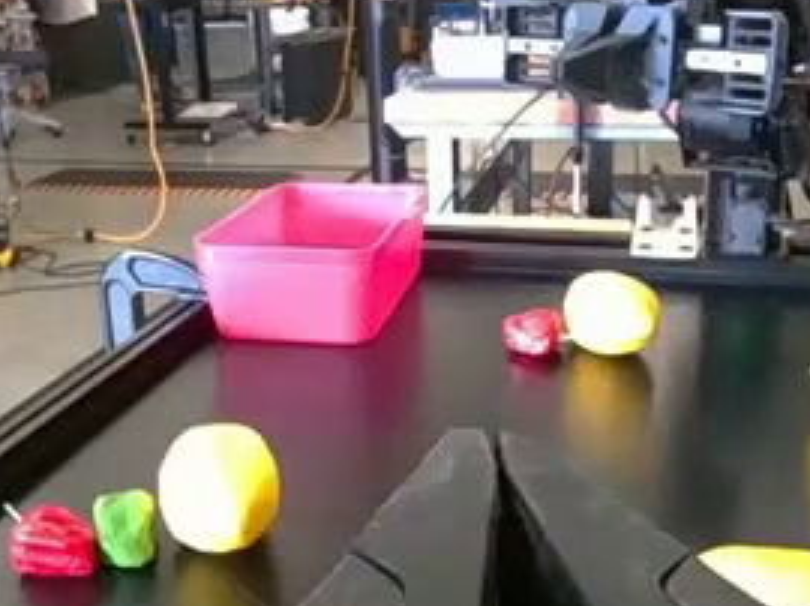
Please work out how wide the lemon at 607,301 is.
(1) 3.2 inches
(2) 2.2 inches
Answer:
(2) 2.2 inches
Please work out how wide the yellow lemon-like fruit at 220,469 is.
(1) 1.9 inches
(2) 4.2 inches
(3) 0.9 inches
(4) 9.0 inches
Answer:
(1) 1.9 inches
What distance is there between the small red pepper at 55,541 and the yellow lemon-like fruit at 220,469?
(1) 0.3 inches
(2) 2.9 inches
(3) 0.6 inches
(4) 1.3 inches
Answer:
(2) 2.9 inches
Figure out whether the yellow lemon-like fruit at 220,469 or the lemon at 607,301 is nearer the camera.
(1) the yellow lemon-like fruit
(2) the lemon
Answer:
(1) the yellow lemon-like fruit
